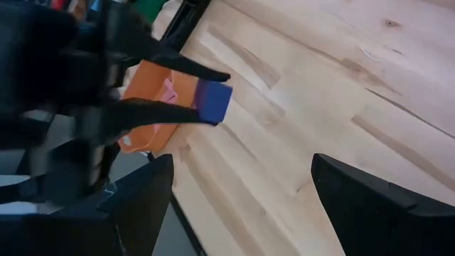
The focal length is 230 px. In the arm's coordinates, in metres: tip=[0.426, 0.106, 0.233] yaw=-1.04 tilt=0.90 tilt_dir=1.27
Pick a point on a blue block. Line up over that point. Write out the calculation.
Blue block: at (214, 92)
Where the gripper would land: (360, 179)
Gap right in the picture ≈ -0.030 m
Gap up in the picture ≈ 0.047 m
Picture right, in the arm's axes = (cos(yaw), sin(yaw)) = (cos(-1.04), sin(-1.04)) = (0.506, -0.862)
Picture up, in the arm's axes = (-sin(yaw), cos(yaw)) = (0.862, 0.506)
Move = gap right × picture right + gap up × picture up = -0.030 × (0.506, -0.862) + 0.047 × (0.862, 0.506) = (0.025, 0.050) m
Goal = tip + move = (0.426, 0.106) + (0.025, 0.050) = (0.451, 0.156) m
Distance to move = √(0.025² + 0.050²) = 0.056 m
Lined up already (within 0.02 m)? 0.056 ≥ 0.02, so no
